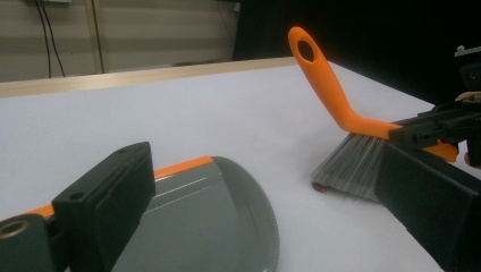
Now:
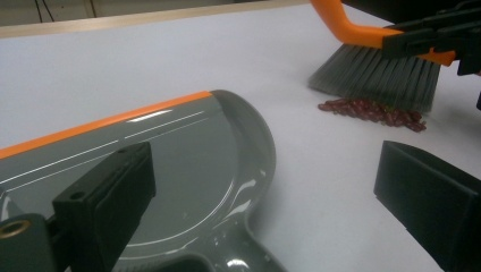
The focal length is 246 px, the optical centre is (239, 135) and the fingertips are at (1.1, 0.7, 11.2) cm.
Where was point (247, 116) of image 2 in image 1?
[249, 187]
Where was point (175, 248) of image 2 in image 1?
out of view
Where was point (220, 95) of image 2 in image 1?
[221, 162]
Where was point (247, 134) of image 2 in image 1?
[249, 206]
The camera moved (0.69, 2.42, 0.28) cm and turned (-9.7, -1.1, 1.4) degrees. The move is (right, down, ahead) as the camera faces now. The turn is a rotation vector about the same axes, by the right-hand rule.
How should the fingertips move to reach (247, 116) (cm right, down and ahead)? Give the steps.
In image 1: (249, 187)
Lens distortion: small
Corrected for the turn = (249, 187) rotated by (9.7, 1.1, -1.4) degrees = (254, 144)
Shift in y = 144 - 116 = 28 px
Pixels from centre = 144 - 135 = 9 px
Depth = (focal length × move down - pixels from centre × move ahead) / shift = (246 × 2.42 - 9 × 0.28) / 28 = (595.32 - 2.52) / 28 = 592.8 / 28 = 21.2 cm
Right of the camera = (x - centre x) × depth / focal length = (247 - 239) × 21.2 / 246 = 0.7 cm
Down from the camera = (y - centre y) × depth / focal length = (116 - 135) × 21.2 / 246 = -1.6 cm
From the fingertips = (right, down, depth) - fingertips = (0.7, -1.6, 21.2) - (1.1, 0.7, 11.2) = (-0.4, -2.3, 10.0) cm
Between the fingers? no
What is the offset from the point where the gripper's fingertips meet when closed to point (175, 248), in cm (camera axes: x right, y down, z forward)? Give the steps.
In image 1: out of view, so can't triangulate
Depth by eye ≈ 14.3 cm
Right of the camera = (x - centre x) × depth / focal length = (175 - 239) × 14.3 / 246 = -3.7 cm
Down from the camera = (y - centre y) × depth / focal length = (248 - 135) × 14.3 / 246 = 6.6 cm
From the fingertips = (right, down, depth) - fingertips = (-3.7, 6.6, 14.3) - (1.1, 0.7, 11.2) = (-4.8, 5.9, 3.1) cm
Between the fingers? no
